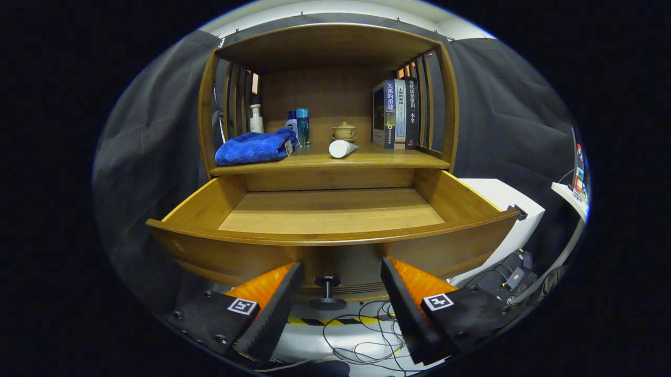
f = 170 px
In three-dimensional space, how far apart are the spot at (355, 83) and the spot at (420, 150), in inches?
15.5 in.
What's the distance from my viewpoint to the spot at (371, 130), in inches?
24.6 in.
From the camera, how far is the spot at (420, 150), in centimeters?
45.3 cm.
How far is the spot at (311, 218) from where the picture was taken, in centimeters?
35.4 cm.
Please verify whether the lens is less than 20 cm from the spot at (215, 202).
No.
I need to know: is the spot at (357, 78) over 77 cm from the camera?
No.
